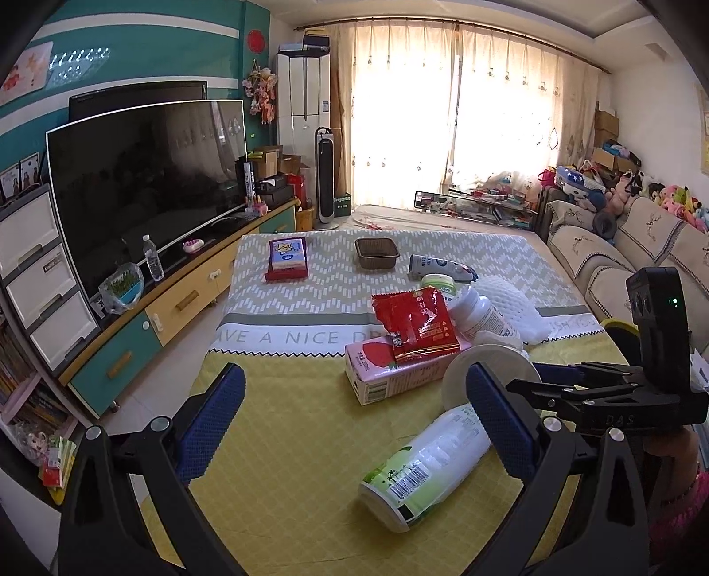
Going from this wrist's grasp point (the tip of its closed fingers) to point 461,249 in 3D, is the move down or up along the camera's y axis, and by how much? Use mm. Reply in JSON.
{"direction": "up", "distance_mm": 120}

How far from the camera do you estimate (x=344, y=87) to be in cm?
230.9

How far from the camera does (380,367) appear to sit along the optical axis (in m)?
0.234

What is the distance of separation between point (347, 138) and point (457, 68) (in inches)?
56.59

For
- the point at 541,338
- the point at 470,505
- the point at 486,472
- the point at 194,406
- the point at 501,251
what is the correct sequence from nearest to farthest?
the point at 194,406 → the point at 470,505 → the point at 486,472 → the point at 541,338 → the point at 501,251

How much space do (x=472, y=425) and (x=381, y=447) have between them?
0.267 feet

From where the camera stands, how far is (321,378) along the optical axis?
271 millimetres

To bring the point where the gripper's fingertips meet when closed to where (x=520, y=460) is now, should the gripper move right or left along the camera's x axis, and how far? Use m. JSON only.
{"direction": "right", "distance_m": 0.049}

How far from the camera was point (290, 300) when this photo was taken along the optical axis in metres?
0.383

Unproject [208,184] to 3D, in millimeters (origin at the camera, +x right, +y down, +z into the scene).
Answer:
(-977, -724, 1565)

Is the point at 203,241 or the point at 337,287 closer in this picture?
the point at 337,287

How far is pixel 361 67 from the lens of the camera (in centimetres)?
214.9

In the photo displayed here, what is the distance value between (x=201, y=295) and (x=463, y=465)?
1509 mm

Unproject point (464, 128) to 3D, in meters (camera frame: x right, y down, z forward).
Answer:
(1.135, -1.658, 2.248)

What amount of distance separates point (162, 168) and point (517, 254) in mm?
1700

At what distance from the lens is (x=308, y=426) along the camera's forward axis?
8.80 inches

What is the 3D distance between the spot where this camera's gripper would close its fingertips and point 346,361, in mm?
137

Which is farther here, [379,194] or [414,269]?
[379,194]

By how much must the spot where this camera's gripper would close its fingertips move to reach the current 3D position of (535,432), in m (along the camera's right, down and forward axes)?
(0.054, 0.007, -0.072)

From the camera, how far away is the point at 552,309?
36.3 centimetres

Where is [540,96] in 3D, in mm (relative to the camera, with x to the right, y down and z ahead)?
(1940, -2012, 1747)

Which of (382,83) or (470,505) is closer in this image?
(470,505)

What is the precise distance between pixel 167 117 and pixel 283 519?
1769 millimetres

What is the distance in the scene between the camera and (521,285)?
0.423m

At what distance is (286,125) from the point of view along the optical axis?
217.0cm

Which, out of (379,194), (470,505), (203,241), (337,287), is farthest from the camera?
(379,194)

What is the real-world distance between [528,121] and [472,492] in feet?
10.314
